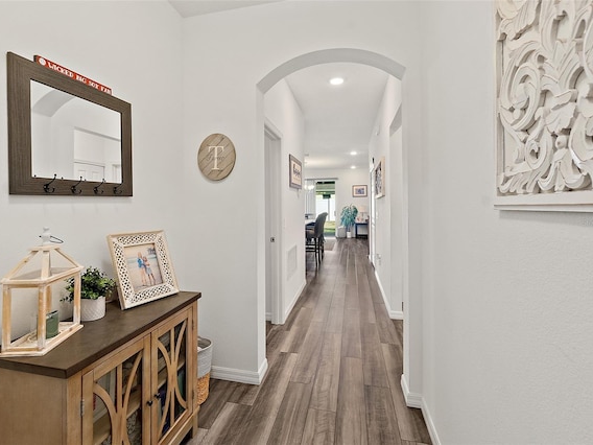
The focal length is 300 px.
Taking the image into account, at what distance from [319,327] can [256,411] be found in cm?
149

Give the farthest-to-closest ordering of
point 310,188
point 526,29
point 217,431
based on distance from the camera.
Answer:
point 310,188, point 217,431, point 526,29

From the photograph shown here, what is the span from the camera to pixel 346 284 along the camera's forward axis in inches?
204

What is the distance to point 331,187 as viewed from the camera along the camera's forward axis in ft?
42.5

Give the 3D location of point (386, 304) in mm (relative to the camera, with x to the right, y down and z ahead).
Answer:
(1172, 1069, 4019)

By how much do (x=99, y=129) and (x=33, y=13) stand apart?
20.2 inches

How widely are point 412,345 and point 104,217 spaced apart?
2028 mm

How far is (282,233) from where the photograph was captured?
11.4 ft

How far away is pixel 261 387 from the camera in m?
2.21

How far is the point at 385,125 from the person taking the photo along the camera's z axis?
399cm

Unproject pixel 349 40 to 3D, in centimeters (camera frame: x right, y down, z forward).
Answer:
(35, -123, 206)

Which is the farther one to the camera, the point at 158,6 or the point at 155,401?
the point at 158,6

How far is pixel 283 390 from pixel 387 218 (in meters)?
2.63

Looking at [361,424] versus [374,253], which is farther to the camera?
[374,253]

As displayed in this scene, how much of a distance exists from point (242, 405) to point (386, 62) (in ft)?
8.15

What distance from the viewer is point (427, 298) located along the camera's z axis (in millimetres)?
1858

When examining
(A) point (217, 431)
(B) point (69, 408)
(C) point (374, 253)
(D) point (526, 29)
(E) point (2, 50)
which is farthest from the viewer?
(C) point (374, 253)

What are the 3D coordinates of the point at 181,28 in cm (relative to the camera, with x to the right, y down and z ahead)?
(-89, -148, 230)

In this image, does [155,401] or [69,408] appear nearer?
[69,408]

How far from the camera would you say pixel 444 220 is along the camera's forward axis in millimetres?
1518

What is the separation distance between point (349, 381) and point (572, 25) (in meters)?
2.31

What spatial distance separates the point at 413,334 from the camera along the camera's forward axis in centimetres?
203

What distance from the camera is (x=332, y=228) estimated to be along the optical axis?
13.3 metres
